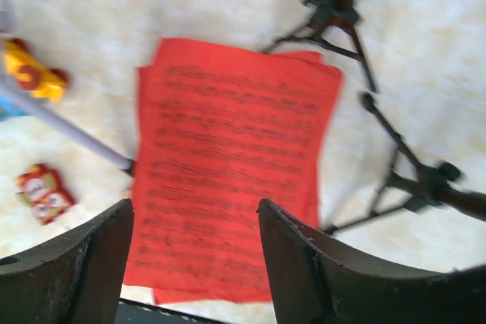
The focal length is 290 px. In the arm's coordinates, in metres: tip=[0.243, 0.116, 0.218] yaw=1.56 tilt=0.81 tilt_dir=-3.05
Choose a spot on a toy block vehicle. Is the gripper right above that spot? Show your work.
Toy block vehicle: at (42, 81)
Spot straight below the gripper: (216, 170)
Error right in the image: about -0.189 m
Error up in the image: about 0.100 m
Image right, in the arm's axes = (cos(yaw), sin(yaw)) = (cos(1.56), sin(1.56)) = (0.011, 1.000)
Image up, in the arm's axes = (-sin(yaw), cos(yaw)) = (-1.000, 0.011)
Move = error right * image right + error up * image up = -0.189 * (0.011, 1.000) + 0.100 * (-1.000, 0.011) = (-0.102, -0.188) m
New position = tip + move = (0.243, 0.116) + (-0.102, -0.188) = (0.141, -0.072) m
Length of the move = sqrt((-0.102)^2 + (-0.188)^2) = 0.214 m
Lined up (within 0.02 m)? 0.214 >= 0.02, so no
